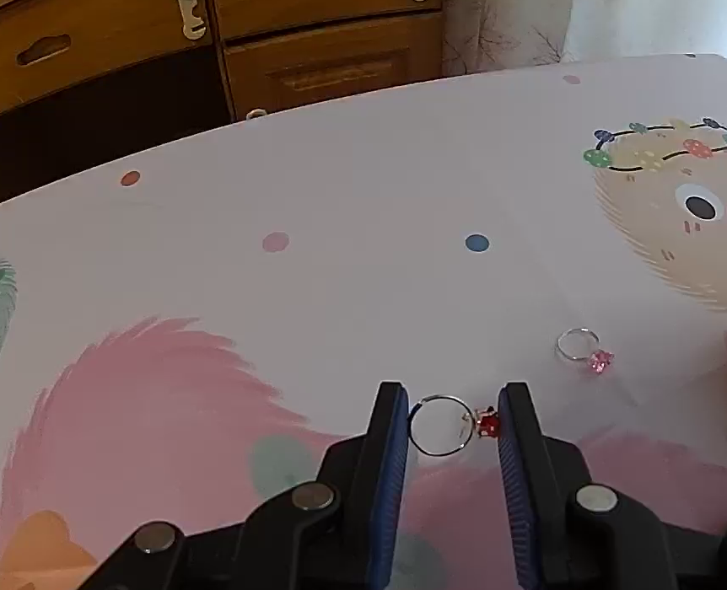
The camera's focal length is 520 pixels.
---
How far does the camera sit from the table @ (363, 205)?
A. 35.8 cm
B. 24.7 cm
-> B. 24.7 cm
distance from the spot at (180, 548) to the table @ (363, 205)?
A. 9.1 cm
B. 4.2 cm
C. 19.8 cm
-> C. 19.8 cm
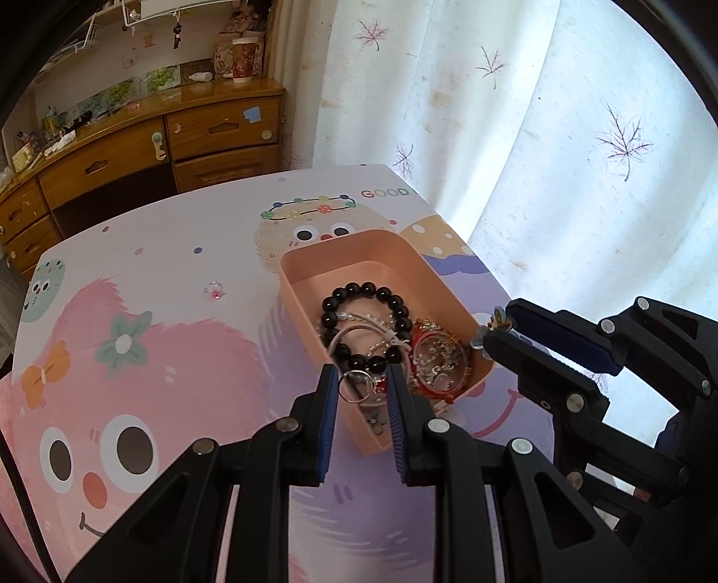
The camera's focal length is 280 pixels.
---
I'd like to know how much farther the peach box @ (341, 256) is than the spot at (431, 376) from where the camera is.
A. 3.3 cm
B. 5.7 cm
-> B. 5.7 cm
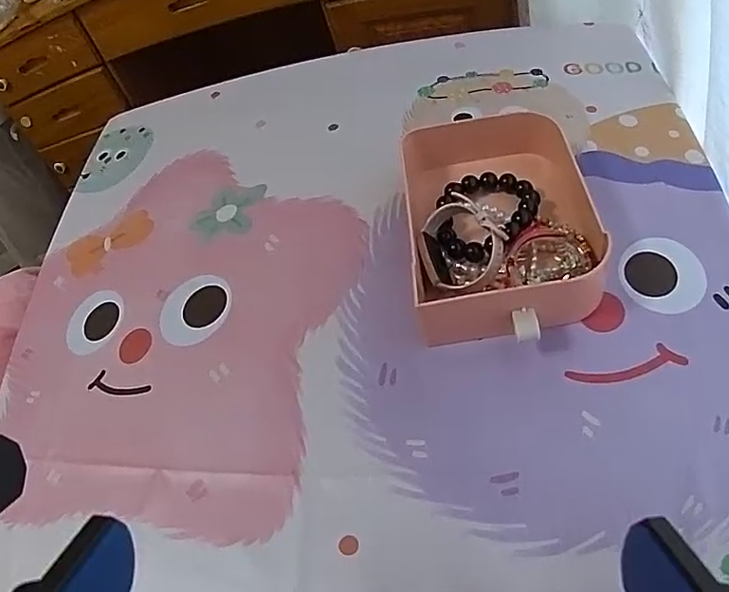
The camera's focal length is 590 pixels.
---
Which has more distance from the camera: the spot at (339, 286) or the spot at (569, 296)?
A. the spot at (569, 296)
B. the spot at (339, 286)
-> B. the spot at (339, 286)
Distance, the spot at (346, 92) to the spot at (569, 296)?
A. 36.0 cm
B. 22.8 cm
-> A. 36.0 cm
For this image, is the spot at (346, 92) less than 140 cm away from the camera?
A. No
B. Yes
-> B. Yes
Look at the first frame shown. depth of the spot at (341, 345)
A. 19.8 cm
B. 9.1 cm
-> A. 19.8 cm
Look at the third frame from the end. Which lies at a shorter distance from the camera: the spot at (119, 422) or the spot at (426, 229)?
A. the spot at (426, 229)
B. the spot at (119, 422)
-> B. the spot at (119, 422)
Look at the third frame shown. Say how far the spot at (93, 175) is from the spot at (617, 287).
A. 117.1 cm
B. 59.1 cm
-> B. 59.1 cm
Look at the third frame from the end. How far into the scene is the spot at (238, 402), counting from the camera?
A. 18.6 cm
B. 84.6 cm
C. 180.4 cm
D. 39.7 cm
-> A. 18.6 cm
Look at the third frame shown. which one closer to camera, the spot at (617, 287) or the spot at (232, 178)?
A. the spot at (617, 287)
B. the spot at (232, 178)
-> A. the spot at (617, 287)
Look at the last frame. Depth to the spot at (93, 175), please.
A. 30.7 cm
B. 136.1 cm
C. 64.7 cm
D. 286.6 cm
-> C. 64.7 cm
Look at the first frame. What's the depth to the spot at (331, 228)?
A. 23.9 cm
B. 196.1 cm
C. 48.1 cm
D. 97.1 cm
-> A. 23.9 cm
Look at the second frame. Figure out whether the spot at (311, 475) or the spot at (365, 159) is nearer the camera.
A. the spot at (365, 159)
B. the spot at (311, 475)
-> B. the spot at (311, 475)
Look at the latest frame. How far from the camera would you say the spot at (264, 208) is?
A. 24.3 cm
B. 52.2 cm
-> B. 52.2 cm
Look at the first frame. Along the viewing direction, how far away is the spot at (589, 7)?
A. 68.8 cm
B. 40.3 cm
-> B. 40.3 cm
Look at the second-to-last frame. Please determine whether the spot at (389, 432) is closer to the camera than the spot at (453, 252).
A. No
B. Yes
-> B. Yes
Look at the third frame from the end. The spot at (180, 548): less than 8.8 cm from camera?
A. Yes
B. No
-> A. Yes
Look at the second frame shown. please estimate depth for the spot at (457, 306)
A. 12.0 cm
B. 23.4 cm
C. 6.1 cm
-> B. 23.4 cm
